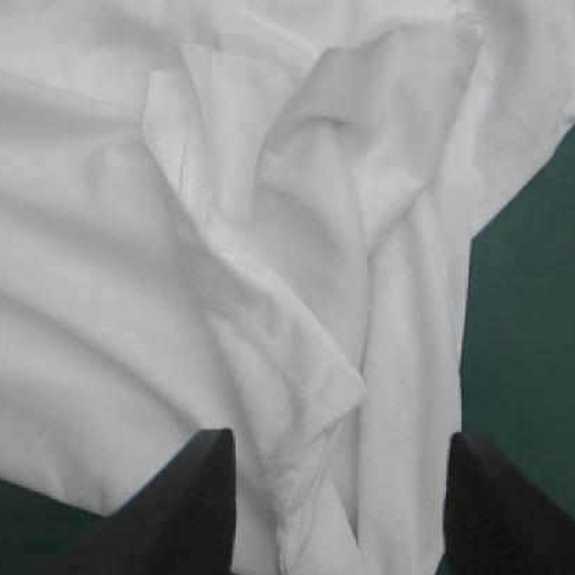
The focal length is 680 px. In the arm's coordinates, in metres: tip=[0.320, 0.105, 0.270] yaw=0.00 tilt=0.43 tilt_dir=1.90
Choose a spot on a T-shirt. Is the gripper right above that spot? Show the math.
T-shirt: pixel (306, 276)
Where the gripper would land: (392, 393)
Offset right in the picture ≈ -0.040 m
Offset up in the picture ≈ 0.051 m
Picture right, in the arm's axes = (cos(yaw), sin(yaw)) = (cos(0.00), sin(0.00)) = (1.000, 0.000)
Picture up, in the arm's axes = (-sin(yaw), cos(yaw)) = (0.000, 1.000)
Move = offset right · picture right + offset up · picture up = -0.040 · (1.000, 0.000) + 0.051 · (0.000, 1.000) = (-0.040, 0.051) m
Goal = tip + move = (0.320, 0.105) + (-0.040, 0.051) = (0.280, 0.156) m
Length of the move = √((-0.040)² + 0.051²) = 0.065 m
Lined up (within 0.02 m)? 0.065 ≥ 0.02, so no
